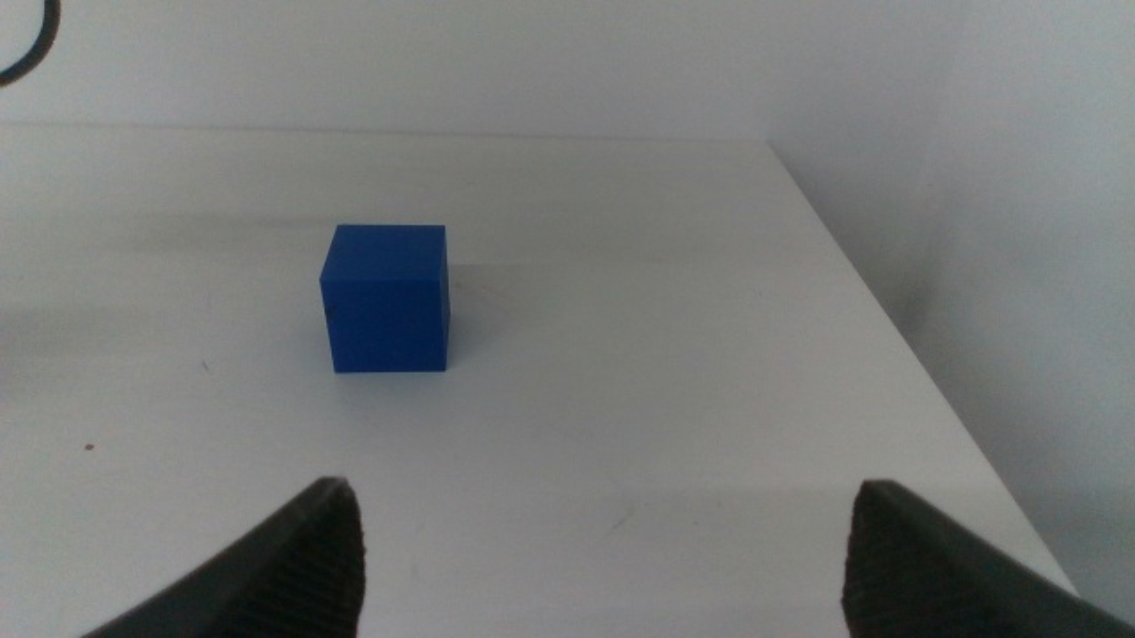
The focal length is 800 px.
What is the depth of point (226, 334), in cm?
40.1
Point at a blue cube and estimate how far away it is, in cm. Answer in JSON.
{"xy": [383, 280], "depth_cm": 35.3}
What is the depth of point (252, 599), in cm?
8.2
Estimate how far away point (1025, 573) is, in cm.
8.9
